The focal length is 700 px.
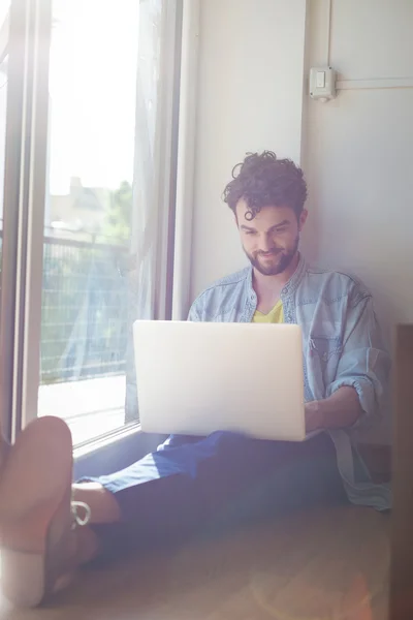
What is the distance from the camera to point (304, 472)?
1.97m

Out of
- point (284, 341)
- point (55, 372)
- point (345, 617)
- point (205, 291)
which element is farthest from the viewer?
point (205, 291)

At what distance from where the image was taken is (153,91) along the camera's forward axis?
272cm

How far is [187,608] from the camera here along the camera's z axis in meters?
1.35

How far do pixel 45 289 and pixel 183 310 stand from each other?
0.93 meters

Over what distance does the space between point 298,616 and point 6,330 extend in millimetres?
1001

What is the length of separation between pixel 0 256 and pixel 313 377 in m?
1.04

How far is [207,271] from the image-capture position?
2852 millimetres

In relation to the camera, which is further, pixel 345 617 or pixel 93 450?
pixel 93 450

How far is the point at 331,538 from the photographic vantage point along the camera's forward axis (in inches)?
71.0

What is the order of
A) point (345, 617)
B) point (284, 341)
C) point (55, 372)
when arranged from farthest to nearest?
1. point (55, 372)
2. point (284, 341)
3. point (345, 617)

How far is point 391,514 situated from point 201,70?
94.5 inches

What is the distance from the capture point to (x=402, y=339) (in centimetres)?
79

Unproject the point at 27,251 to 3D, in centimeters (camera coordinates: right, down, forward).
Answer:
(-47, -15, 183)

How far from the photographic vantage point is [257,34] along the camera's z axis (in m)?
2.77

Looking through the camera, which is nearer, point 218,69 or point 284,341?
point 284,341

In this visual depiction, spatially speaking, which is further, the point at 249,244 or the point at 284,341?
the point at 249,244

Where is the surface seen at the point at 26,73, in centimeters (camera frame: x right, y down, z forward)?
(-47, -61, 181)

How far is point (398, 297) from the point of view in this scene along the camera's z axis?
8.70ft

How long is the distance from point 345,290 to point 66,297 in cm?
91

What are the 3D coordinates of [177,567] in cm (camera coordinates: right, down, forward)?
(-7, 58, 156)

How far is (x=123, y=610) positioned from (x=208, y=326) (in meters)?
0.68

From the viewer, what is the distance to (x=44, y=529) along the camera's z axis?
1.28 metres
